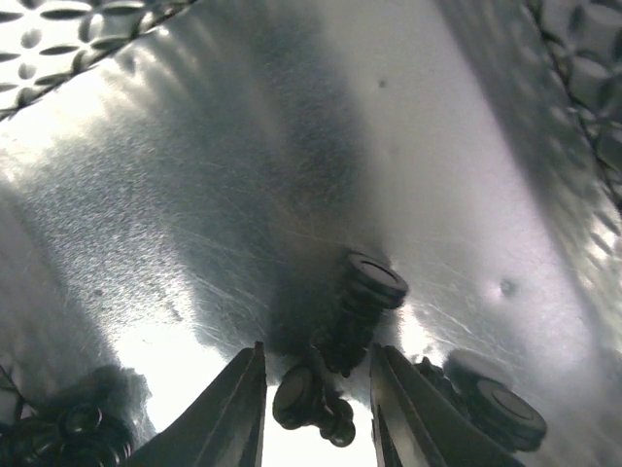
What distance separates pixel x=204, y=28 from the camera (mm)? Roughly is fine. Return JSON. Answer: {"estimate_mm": 96}
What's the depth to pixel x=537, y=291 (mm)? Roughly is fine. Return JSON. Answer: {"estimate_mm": 103}
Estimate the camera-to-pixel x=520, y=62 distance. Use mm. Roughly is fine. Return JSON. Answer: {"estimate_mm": 95}
